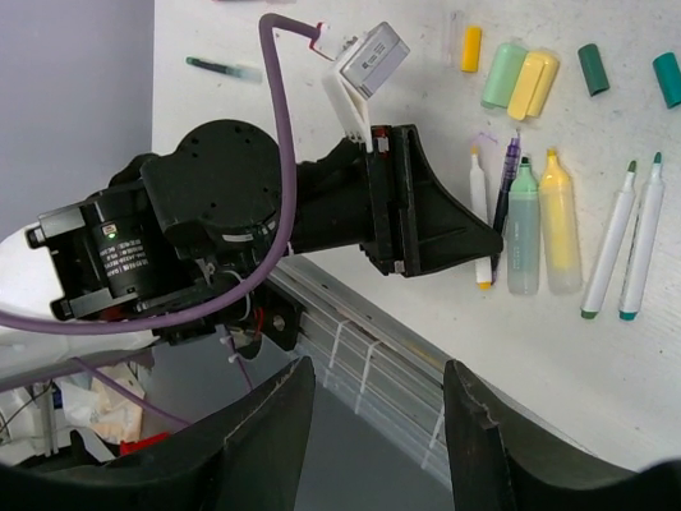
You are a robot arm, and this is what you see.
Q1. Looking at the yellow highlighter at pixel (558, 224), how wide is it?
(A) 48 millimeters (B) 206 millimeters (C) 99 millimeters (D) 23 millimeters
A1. D

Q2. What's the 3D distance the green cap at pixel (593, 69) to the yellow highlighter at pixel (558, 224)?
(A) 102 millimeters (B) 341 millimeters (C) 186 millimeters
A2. A

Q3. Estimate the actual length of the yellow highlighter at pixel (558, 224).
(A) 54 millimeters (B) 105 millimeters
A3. B

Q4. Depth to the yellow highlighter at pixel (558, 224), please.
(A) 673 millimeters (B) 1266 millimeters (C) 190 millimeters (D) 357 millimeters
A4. D

